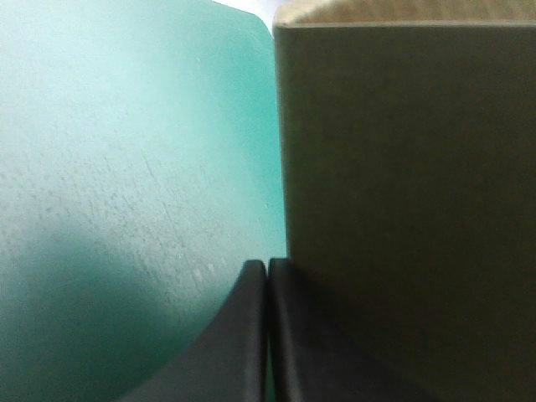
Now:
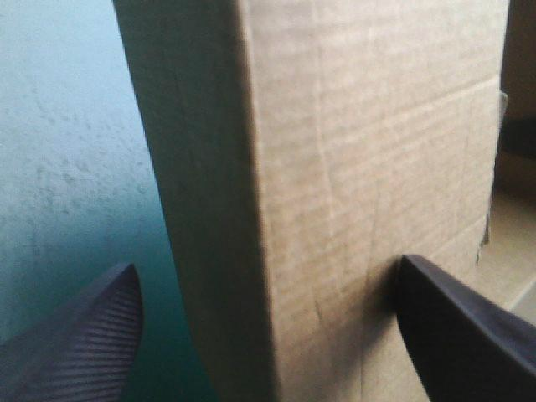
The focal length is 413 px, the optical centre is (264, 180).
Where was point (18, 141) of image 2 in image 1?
out of view
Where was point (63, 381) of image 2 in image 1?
on the gripper
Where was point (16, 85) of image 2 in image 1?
out of view
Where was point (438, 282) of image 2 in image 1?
on the gripper
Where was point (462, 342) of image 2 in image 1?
on the gripper
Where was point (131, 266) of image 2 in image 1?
on the gripper
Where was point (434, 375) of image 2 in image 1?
on the gripper
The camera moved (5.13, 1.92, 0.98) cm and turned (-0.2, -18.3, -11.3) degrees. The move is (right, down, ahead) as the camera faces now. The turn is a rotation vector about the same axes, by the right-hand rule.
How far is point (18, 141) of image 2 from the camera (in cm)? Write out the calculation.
Same point in image 1: out of view, so can't triangulate
Depth: about 30.9 cm
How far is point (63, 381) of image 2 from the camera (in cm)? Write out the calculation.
Same point in image 1: it moves with the camera, so can't triangulate
Depth: about 7.7 cm
